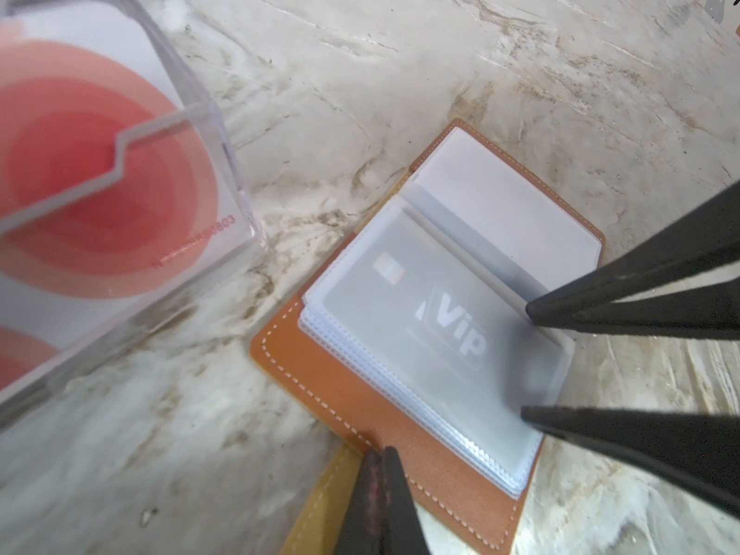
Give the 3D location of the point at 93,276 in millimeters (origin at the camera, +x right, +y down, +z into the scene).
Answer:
(-71, 0, 83)

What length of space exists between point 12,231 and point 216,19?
0.459ft

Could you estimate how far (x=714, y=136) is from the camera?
0.873ft

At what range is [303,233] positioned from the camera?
126 millimetres

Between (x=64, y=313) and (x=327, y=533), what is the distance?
0.292 ft

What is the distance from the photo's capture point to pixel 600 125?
221 millimetres

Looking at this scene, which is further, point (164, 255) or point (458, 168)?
point (458, 168)

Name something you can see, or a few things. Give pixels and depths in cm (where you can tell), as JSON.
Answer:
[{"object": "sleeve", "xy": [527, 360], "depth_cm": 11.9}, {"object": "clear plastic case", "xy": [210, 158]}, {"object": "card holder", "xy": [363, 413], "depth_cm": 10.1}]

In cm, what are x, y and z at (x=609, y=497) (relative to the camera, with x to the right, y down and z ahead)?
(9.2, 7.9, 11.3)

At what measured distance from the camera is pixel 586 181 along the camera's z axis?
0.625ft

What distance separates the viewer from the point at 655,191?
0.207 meters

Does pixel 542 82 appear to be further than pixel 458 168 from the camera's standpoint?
Yes

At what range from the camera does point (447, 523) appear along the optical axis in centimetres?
9.5

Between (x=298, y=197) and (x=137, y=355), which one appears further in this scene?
(x=298, y=197)

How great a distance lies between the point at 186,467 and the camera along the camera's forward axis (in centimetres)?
8.7

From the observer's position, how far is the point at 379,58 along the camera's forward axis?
0.601 ft

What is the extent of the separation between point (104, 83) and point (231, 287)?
0.058 metres
